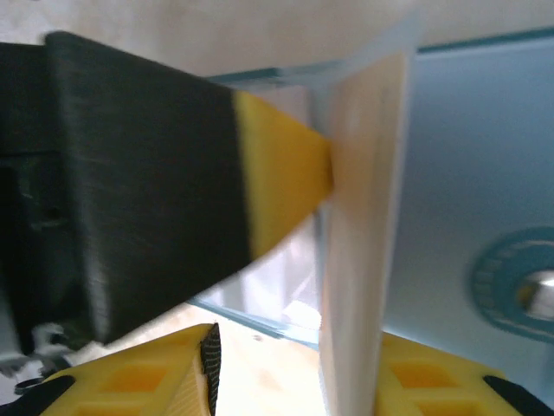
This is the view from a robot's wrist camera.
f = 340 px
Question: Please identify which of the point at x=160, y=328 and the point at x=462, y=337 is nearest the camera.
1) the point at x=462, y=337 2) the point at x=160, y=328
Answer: 1

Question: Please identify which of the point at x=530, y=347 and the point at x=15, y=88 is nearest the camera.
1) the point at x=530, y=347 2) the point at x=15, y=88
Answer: 2

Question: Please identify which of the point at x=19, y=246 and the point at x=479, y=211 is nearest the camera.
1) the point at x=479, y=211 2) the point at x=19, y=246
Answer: 2

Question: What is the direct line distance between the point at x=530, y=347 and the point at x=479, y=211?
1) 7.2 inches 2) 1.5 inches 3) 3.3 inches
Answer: 2

